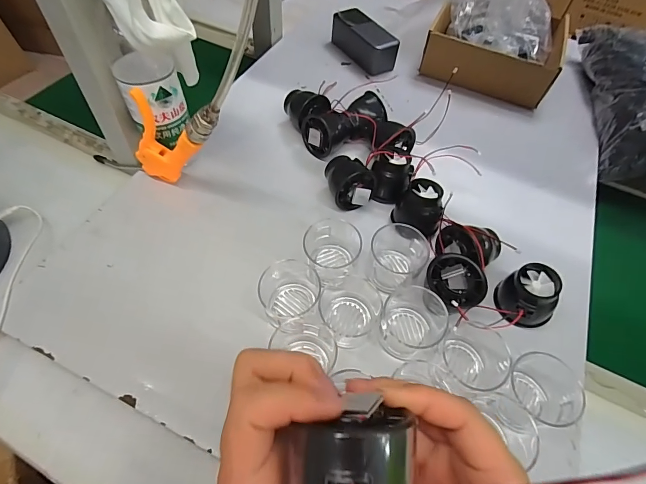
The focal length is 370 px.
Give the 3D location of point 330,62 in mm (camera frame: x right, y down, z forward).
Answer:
(13, -315, 650)

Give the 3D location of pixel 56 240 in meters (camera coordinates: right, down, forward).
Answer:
(-0.305, -0.002, 0.427)

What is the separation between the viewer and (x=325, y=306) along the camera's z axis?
1.285 ft

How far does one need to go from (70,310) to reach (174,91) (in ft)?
0.847

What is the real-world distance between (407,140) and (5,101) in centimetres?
64.3

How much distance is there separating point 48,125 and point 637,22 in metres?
2.398

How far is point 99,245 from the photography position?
0.430 meters

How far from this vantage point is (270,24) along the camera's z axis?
0.646 m

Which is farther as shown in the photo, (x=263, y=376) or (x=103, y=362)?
(x=103, y=362)

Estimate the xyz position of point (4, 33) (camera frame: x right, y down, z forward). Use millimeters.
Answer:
(-1568, -1027, 1821)

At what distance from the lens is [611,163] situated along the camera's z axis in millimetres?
522

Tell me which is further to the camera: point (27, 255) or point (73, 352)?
point (27, 255)

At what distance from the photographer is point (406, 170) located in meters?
0.456

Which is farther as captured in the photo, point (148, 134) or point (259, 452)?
point (148, 134)

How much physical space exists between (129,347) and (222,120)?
1.065 ft

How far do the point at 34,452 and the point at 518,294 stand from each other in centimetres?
47.2

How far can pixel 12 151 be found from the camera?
53.2 centimetres

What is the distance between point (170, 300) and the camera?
411 millimetres

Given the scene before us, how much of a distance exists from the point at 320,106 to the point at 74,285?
371 millimetres

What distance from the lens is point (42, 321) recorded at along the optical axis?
377mm

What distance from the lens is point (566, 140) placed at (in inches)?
22.30

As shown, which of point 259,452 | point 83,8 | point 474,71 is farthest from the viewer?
point 474,71

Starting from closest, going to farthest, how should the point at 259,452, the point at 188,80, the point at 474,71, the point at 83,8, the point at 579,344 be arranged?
1. the point at 259,452
2. the point at 83,8
3. the point at 579,344
4. the point at 188,80
5. the point at 474,71
